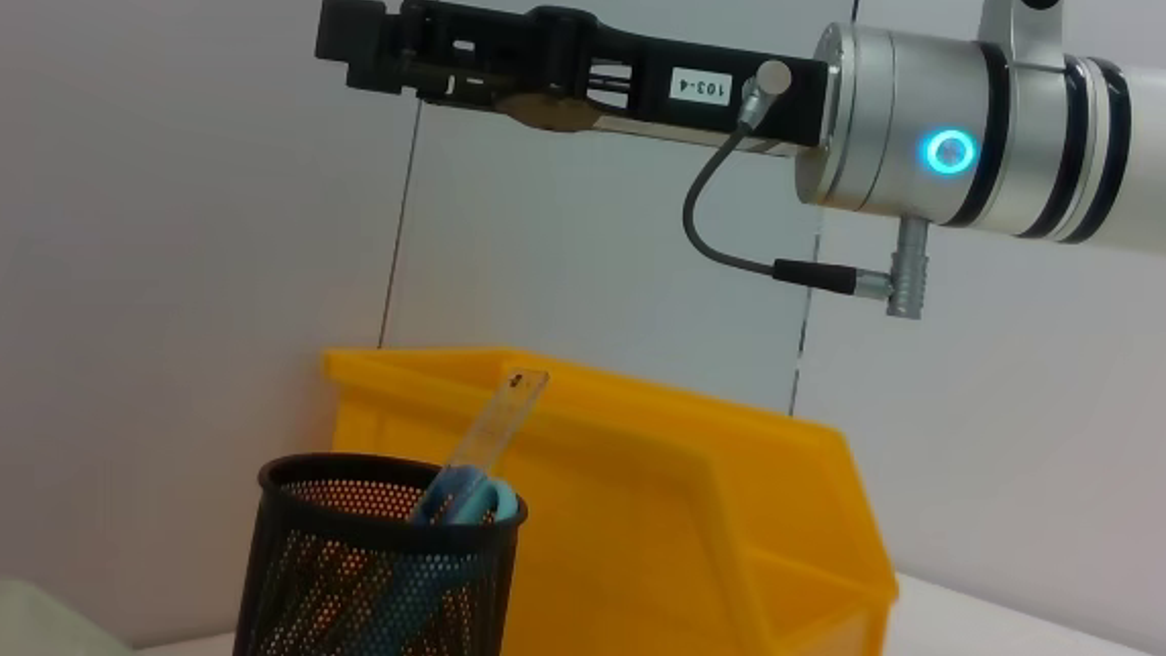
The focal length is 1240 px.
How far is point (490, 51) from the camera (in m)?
0.372
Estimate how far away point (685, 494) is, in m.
0.441
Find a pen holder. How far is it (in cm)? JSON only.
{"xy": [345, 583], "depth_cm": 34.3}
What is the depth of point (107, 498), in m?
0.477
